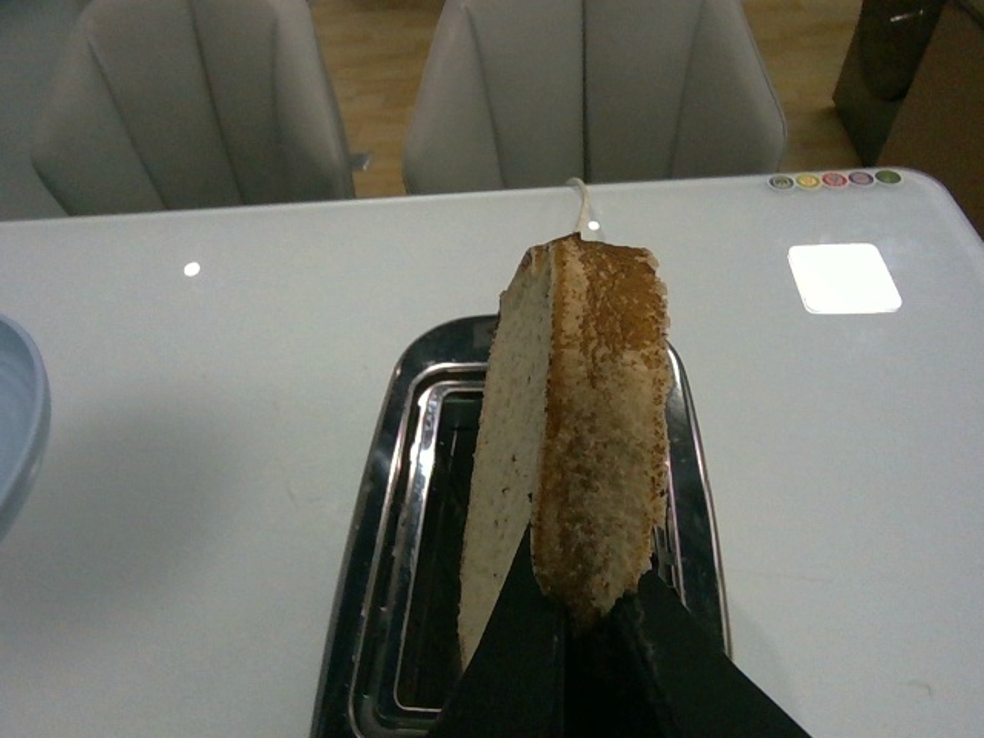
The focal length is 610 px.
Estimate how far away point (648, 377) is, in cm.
8.1
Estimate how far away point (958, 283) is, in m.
0.557
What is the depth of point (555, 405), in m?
0.079
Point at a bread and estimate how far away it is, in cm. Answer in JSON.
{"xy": [572, 423], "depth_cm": 7.8}
